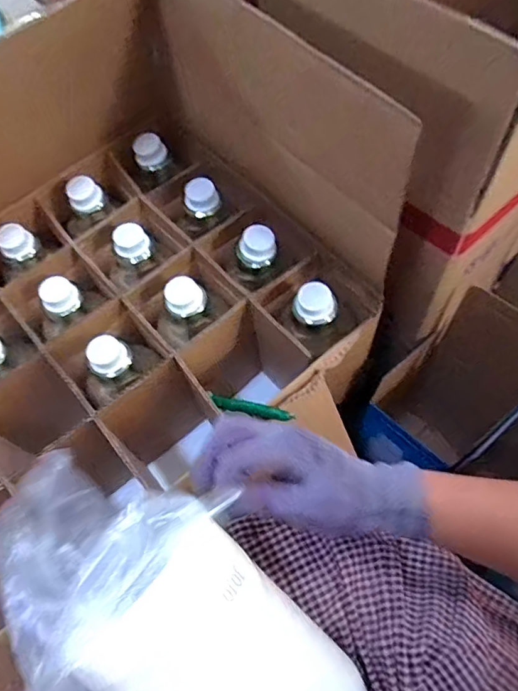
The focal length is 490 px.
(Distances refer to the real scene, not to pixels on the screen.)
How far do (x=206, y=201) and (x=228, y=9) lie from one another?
8.03 inches

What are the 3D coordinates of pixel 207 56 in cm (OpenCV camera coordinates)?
(-5.6, -30.4, 56.9)

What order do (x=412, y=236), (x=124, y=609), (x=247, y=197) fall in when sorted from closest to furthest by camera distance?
(x=124, y=609) → (x=412, y=236) → (x=247, y=197)

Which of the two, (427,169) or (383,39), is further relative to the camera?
(427,169)

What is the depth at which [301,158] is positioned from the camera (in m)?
0.536

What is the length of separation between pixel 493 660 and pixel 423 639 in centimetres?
5.9

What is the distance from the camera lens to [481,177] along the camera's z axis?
445 millimetres

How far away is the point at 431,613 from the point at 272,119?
488 millimetres

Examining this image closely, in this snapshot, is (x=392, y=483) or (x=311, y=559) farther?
(x=311, y=559)

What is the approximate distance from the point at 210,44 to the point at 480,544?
1.785ft

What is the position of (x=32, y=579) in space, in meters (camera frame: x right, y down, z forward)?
(-0.157, 0.163, 0.319)

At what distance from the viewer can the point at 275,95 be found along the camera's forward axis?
51.3 centimetres

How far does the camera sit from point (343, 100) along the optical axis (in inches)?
17.32

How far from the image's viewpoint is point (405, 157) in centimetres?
41.3

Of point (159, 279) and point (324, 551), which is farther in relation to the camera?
point (159, 279)

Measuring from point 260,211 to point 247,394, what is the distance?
0.267 metres

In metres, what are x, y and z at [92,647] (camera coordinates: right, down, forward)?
(-0.095, 0.174, 0.259)

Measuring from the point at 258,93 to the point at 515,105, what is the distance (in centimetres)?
25.4

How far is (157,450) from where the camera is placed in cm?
65.1

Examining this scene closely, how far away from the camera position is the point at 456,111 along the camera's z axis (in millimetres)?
421

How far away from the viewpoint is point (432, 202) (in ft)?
1.631

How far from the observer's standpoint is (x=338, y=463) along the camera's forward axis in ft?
1.100

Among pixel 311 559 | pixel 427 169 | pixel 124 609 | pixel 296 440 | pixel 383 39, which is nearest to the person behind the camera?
pixel 124 609
